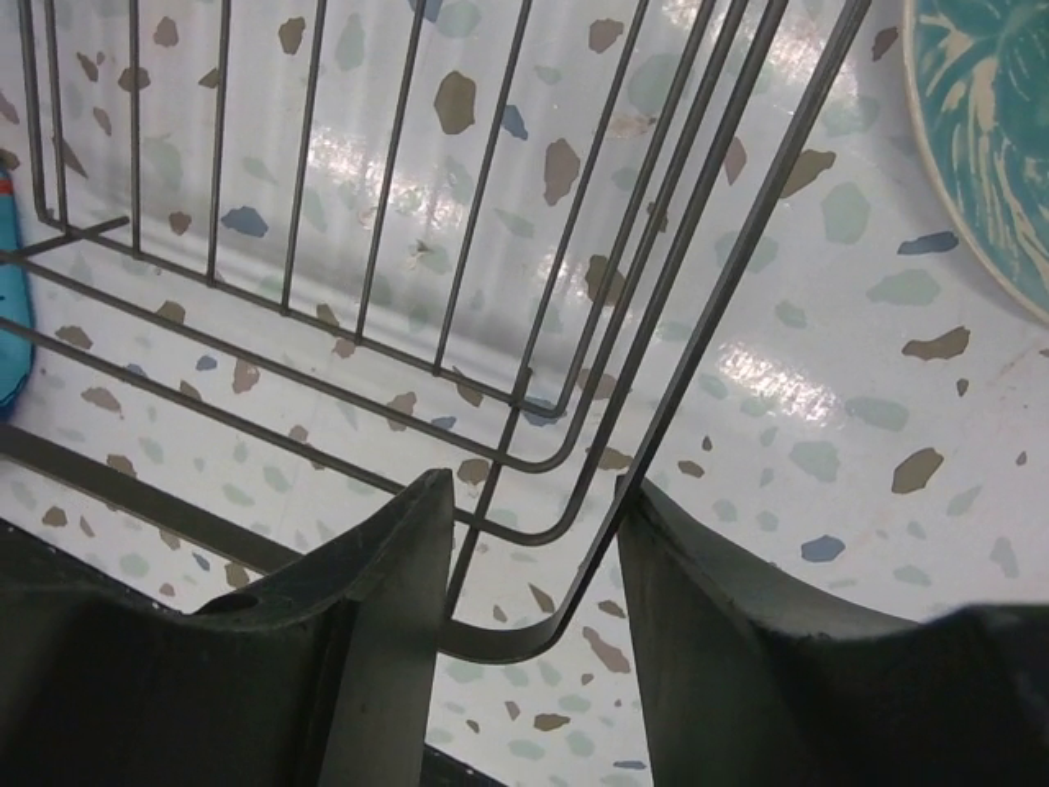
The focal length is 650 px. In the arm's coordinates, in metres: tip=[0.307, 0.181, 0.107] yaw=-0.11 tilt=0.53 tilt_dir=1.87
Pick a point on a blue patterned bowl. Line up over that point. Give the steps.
Blue patterned bowl: at (974, 53)
Going straight down, the gripper lands at: (594, 354)
Offset right in the picture: about 0.096 m
Offset up in the picture: about 0.093 m
Picture right, in the arm's axes = (cos(yaw), sin(yaw)) = (cos(-0.11), sin(-0.11)) = (0.994, -0.110)
Picture up, in the arm's axes = (-sin(yaw), cos(yaw)) = (0.110, 0.994)
Move = offset right * picture right + offset up * picture up = 0.096 * (0.994, -0.110) + 0.093 * (0.110, 0.994) = (0.106, 0.082) m
Target = tip + move = (0.307, 0.181) + (0.106, 0.082) = (0.413, 0.263) m
Distance to move = sqrt(0.106^2 + 0.082^2) = 0.134 m
Lined up already (within 0.02 m)? 0.134 >= 0.02, so no
